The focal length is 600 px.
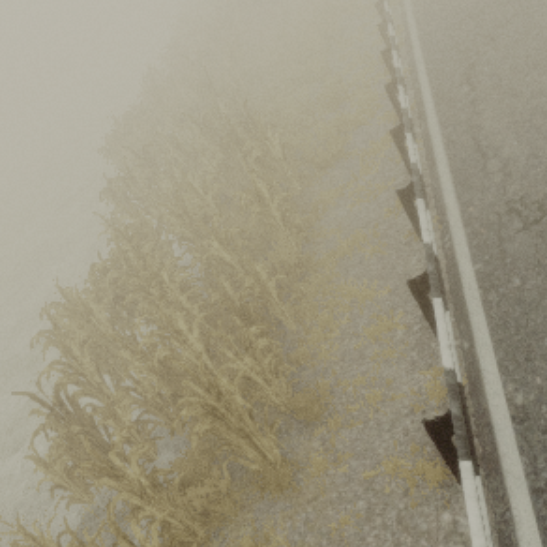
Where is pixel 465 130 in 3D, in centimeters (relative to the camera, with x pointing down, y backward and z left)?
(-238, -1050, -314)

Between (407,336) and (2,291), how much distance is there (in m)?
16.1

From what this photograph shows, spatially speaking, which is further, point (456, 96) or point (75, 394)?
point (456, 96)

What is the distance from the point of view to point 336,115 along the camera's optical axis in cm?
1412

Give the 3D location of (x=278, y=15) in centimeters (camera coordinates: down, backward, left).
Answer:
(-1098, -2610, -6)

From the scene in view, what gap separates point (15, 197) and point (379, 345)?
2807 cm

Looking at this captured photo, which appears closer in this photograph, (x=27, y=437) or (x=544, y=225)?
(x=544, y=225)

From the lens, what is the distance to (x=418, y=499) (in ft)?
19.3

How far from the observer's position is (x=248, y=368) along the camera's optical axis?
7235mm

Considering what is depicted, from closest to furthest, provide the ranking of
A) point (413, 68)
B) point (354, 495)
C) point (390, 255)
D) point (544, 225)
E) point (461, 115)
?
point (354, 495) < point (544, 225) < point (390, 255) < point (461, 115) < point (413, 68)

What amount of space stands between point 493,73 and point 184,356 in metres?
7.91

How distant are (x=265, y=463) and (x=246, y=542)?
904 millimetres

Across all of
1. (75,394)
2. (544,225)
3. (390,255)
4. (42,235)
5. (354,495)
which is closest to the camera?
(354,495)

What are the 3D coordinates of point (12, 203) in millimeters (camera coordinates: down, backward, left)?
(-3686, -30296, 13811)

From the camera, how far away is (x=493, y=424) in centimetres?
596

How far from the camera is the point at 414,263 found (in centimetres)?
870

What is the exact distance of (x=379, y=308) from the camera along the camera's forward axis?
8343 mm

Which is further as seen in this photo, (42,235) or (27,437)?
(42,235)

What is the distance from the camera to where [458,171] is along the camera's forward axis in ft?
31.7

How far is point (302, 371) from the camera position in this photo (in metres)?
8.13

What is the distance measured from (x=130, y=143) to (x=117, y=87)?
26.2 meters

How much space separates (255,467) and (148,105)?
1990 centimetres

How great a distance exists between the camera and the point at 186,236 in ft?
38.6
